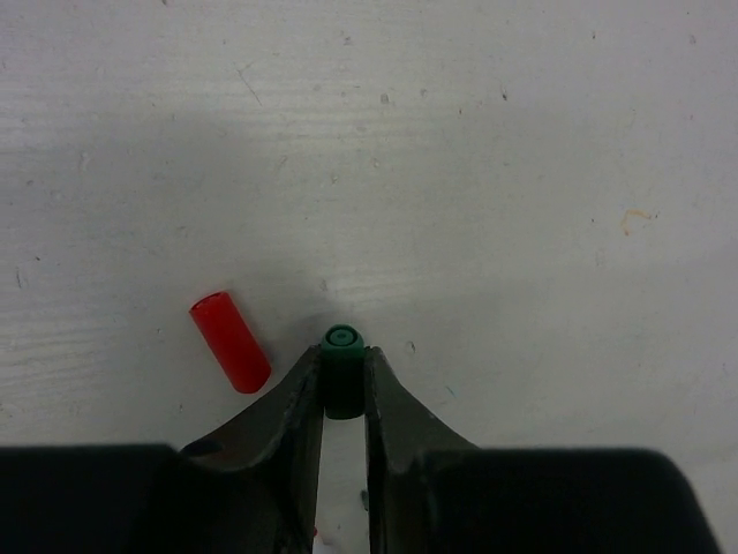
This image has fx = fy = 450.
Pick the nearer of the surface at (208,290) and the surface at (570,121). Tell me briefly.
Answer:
The surface at (208,290), by the look of it.
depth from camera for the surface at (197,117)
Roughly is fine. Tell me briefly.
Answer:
It's 12 centimeters away.
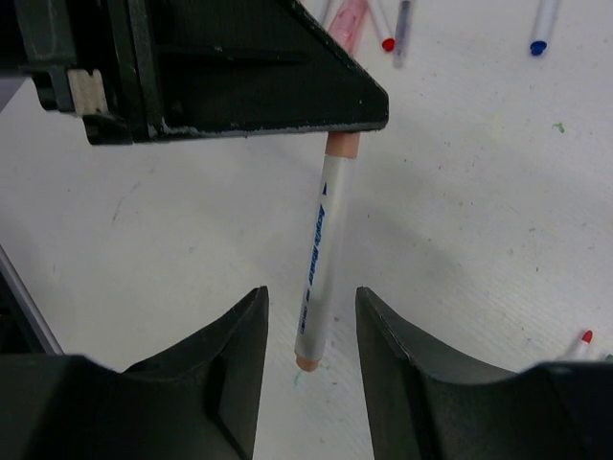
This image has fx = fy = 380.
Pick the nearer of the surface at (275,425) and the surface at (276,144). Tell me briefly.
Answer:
The surface at (275,425), by the look of it.
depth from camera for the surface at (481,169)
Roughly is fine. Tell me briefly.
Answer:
It's 25 centimeters away.
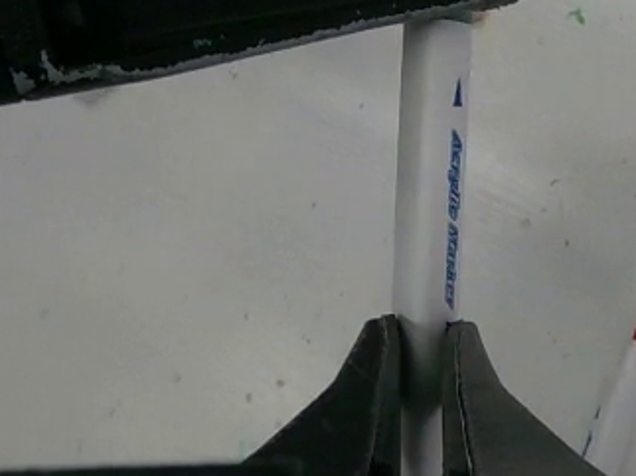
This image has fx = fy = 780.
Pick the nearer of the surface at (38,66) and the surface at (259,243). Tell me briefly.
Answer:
The surface at (38,66), by the look of it.
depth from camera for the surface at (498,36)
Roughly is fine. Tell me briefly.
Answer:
It's 31 centimeters away.
